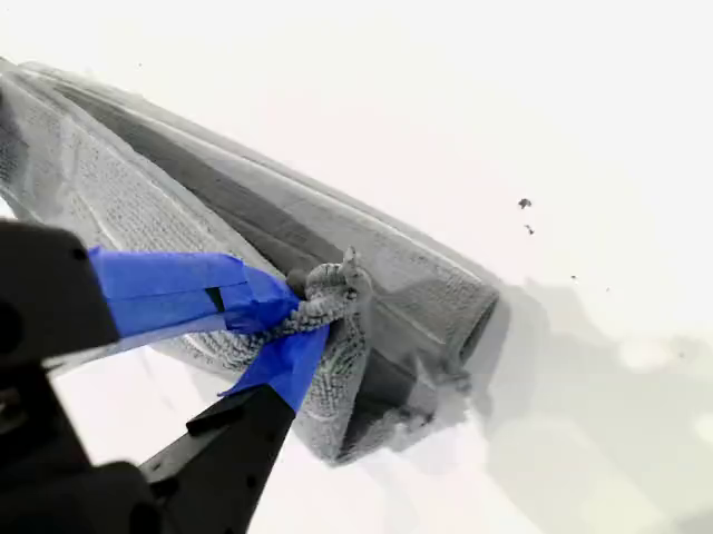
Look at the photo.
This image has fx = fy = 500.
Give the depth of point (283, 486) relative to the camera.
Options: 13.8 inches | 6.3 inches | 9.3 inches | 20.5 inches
9.3 inches
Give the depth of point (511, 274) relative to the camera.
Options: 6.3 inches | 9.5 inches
6.3 inches
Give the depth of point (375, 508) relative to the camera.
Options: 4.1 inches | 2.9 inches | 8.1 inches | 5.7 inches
8.1 inches
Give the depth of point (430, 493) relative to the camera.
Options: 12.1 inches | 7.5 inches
7.5 inches
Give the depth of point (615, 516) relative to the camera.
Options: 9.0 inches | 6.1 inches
6.1 inches
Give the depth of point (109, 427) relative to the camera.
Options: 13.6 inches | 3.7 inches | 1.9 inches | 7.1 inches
13.6 inches
